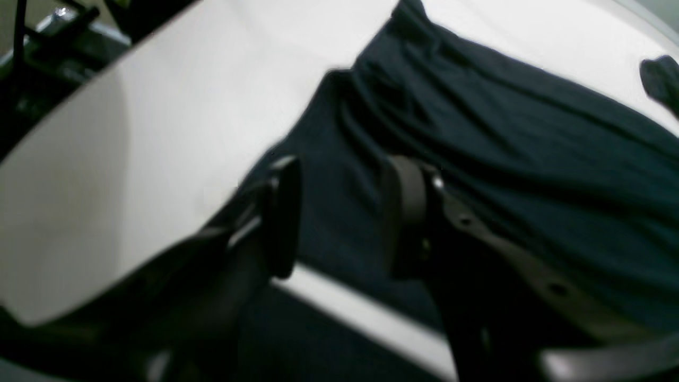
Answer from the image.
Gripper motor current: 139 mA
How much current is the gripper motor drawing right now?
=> 139 mA
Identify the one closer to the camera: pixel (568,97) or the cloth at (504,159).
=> Going with the cloth at (504,159).
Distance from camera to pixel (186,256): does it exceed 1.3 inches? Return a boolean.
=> true
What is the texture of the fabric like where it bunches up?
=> Wrinkled, with soft folds
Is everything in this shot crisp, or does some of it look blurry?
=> The image is rather soft and blurry overall.
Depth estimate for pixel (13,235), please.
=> That's 7.3 inches.
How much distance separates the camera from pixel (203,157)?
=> The camera is 9.0 inches from pixel (203,157).
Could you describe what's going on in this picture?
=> A dark piece of fabric is spread out over a pale, smooth surface. Two dark gripper fingers reach in from the bottom of the view, and more dark items show at the edges.
